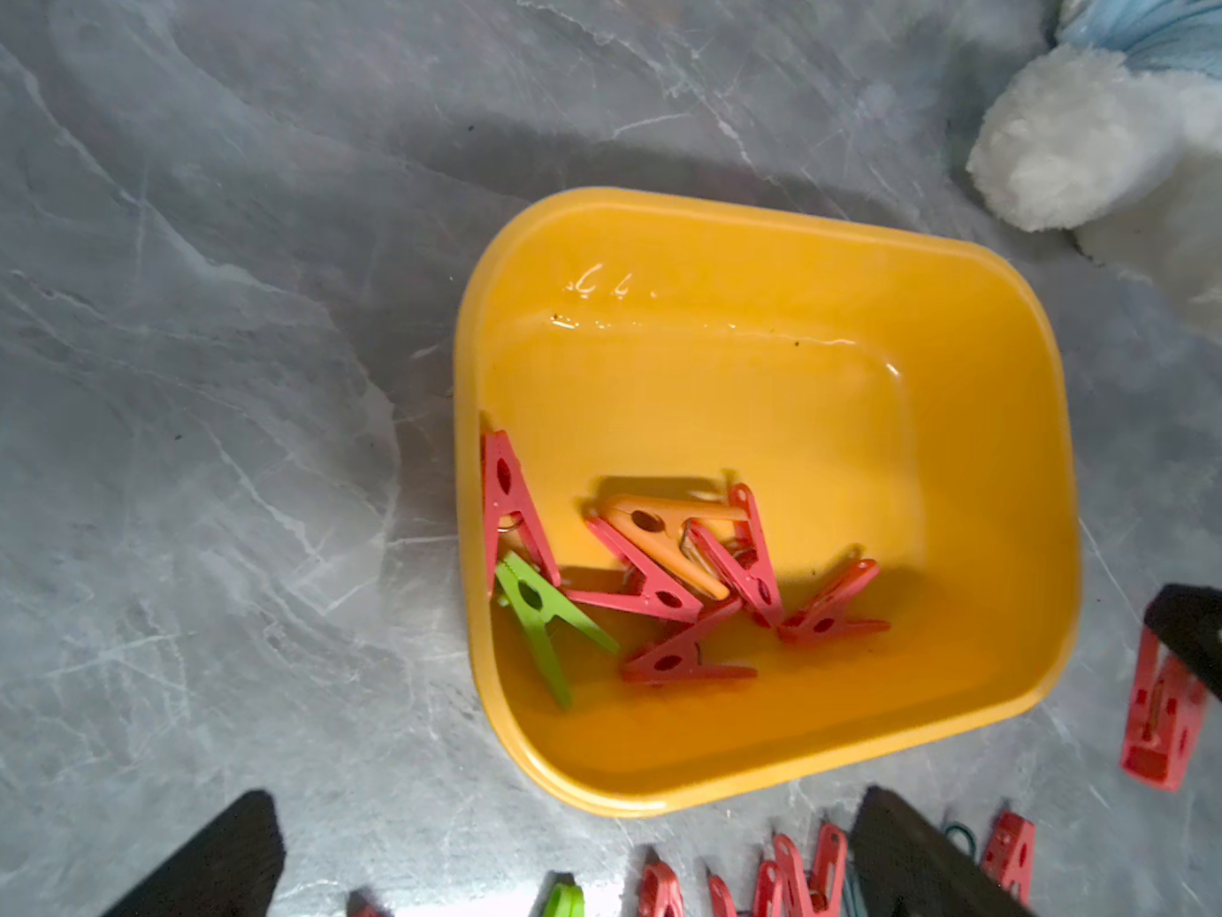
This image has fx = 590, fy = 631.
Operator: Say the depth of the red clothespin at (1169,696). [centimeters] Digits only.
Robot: 16.2
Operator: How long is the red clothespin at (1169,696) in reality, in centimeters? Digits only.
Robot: 3.7
